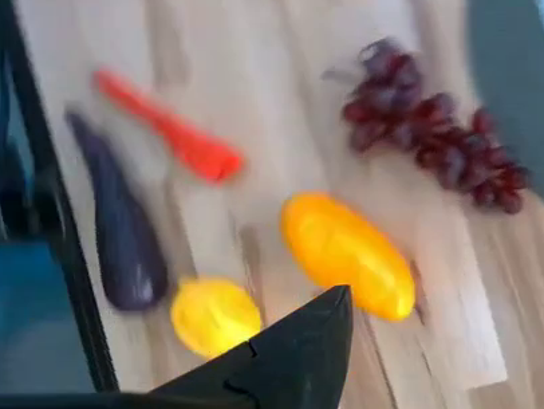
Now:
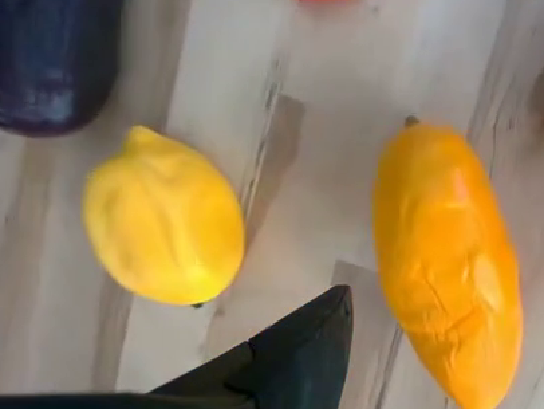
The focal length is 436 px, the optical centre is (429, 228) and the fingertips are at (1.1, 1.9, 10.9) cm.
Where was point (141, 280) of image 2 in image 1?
[211, 348]
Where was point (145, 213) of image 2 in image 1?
[199, 315]
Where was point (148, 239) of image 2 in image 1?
[204, 324]
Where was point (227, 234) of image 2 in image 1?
[241, 304]
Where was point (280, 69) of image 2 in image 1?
[232, 217]
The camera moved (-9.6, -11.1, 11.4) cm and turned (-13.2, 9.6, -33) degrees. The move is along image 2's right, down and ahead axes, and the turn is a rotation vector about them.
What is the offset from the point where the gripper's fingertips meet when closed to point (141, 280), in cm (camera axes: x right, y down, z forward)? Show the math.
Match in image 1: (211, 348)
Lens distortion: small
Without the rotation = (211, 348) rotated by (13.2, -9.6, 33) degrees = (109, 84)
Disparity in y = 84 - 280 = -196 px
Pixels from centre = 84 - 228 = -144 px
Depth = (focal length * move down - pixels from centre * move ahead) / disparity = (436 * (-11.1) - (-144) * 11.4) / (-196) = (-4839.6 - (-1641.6)) / (-196) = -3198 / (-196) = 16.3 cm
Right of the camera = (x - centre x) * depth / focal length = (141 - 429) * 16.3 / 436 = -10.8 cm
Down from the camera = (y - centre y) * depth / focal length = (280 - 228) * 16.3 / 436 = 1.9 cm
From the fingertips = (right, down, depth) - fingertips = (-10.8, 1.9, 16.3) - (1.1, 1.9, 10.9) = (-11.9, 0.0, 5.4) cm
Between the fingers? no
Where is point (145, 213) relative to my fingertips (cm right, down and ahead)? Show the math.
Match in image 1: (199, 315)
Lens distortion: small
Without the rotation = (199, 315) rotated by (13.2, -9.6, 33) degrees = (112, 43)
Disparity in y = 43 - 213 = -170 px
Pixels from centre = 43 - 228 = -185 px
Depth = (focal length * move down - pixels from centre * move ahead) / disparity = (436 * (-11.1) - (-185) * 11.4) / (-170) = (-4839.6 - (-2109)) / (-170) = -2730.6 / (-170) = 16.1 cm
Right of the camera = (x - centre x) * depth / focal length = (145 - 429) * 16.1 / 436 = -10.5 cm
Down from the camera = (y - centre y) * depth / focal length = (213 - 228) * 16.1 / 436 = -0.6 cm
From the fingertips = (right, down, depth) - fingertips = (-10.5, -0.6, 16.1) - (1.1, 1.9, 10.9) = (-11.6, -2.5, 5.2) cm
Between the fingers? no
